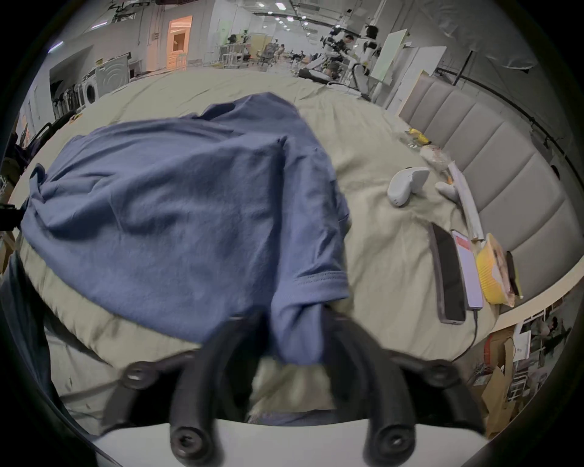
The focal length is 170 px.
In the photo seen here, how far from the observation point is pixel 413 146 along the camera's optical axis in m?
0.454

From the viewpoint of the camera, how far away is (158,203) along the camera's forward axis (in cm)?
12.9

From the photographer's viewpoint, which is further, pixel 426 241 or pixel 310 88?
pixel 310 88

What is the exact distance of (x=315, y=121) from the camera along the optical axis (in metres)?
0.331

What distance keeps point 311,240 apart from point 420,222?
0.755ft

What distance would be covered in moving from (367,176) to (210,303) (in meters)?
0.276

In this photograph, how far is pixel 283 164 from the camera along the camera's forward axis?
6.70 inches

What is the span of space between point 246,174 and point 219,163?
0.028 metres

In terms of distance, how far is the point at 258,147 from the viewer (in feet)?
0.514

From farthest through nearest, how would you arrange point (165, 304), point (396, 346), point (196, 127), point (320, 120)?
point (320, 120)
point (196, 127)
point (396, 346)
point (165, 304)

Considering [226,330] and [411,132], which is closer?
[226,330]

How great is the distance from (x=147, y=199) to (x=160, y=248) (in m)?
0.050

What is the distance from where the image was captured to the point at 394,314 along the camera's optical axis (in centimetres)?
14.9

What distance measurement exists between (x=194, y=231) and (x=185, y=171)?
0.185 feet

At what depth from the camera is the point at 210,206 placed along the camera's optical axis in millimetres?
144

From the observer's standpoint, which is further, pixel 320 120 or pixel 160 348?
pixel 320 120

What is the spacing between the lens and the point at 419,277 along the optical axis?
7.14 inches

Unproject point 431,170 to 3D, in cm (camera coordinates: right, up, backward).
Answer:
(43.2, 19.7, -39.7)

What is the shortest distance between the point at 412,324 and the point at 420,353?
0.040 m

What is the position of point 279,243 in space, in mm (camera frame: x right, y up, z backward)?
(-11, -8, -145)

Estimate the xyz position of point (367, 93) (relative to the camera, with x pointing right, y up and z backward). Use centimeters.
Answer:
(118.0, 219.3, -193.6)

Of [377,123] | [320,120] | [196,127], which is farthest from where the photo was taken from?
[377,123]

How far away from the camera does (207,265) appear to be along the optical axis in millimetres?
128
